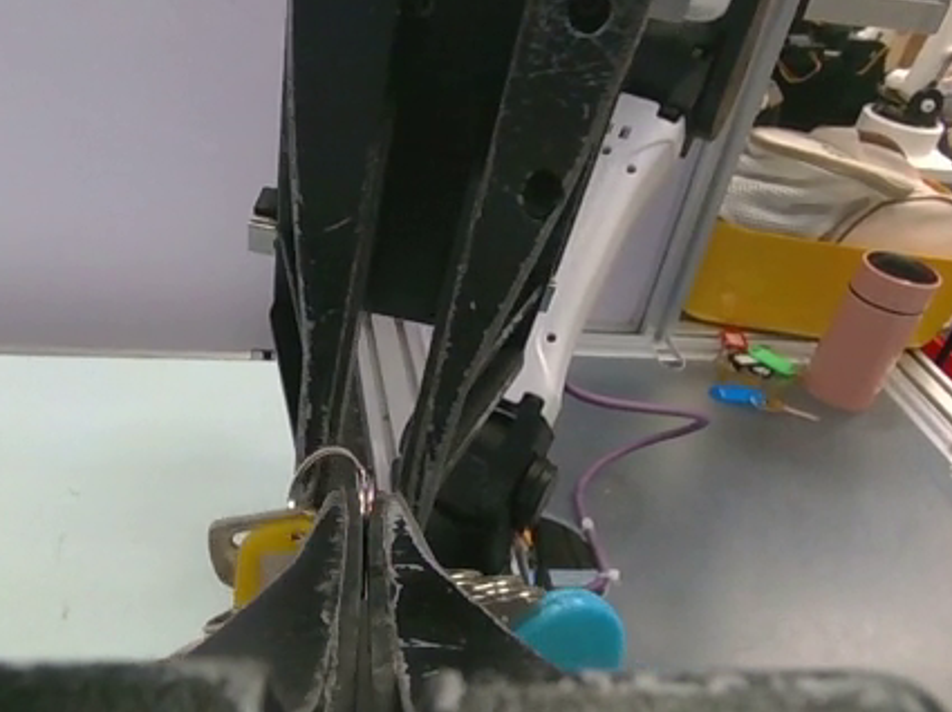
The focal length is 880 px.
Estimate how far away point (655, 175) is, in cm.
49.6
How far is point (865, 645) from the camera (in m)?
0.580
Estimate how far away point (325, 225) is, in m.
0.168
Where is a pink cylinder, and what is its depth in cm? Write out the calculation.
Pixel: (892, 287)
Opposite edges: (833, 407), (907, 258)
Span in pixels = √((907 − 833)² + (407 − 258)²) = 166 px
Real span ≈ 14.3 cm
Distance from the camera = focal length × real span ÷ span in pixels = 880 × 14.3 ÷ 166 = 75.8 cm
